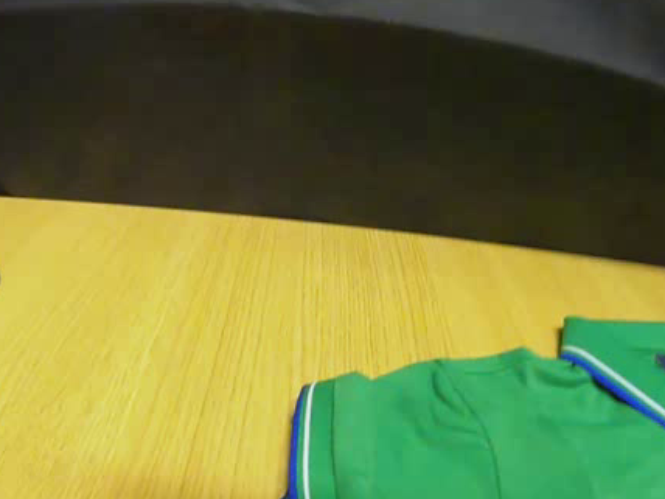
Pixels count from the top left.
(1) Which is closer to the camera if you compare the spot at pixel column 140, row 446 and the spot at pixel column 614, row 342?
Solution: The spot at pixel column 140, row 446.
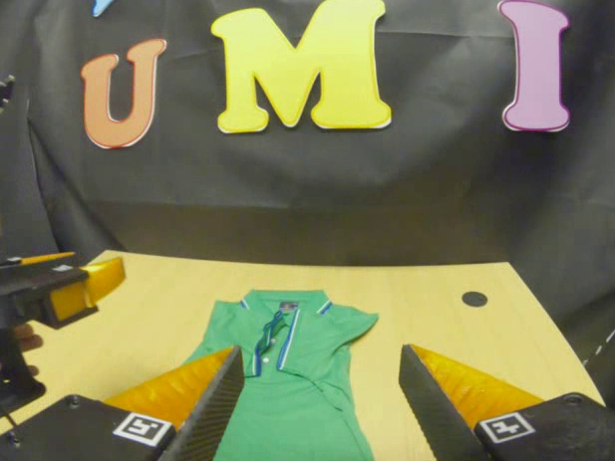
(2) Which is closer to the camera if you compare the counter at column 440, row 314 and the green polo shirt at column 289, row 433?
Solution: The green polo shirt.
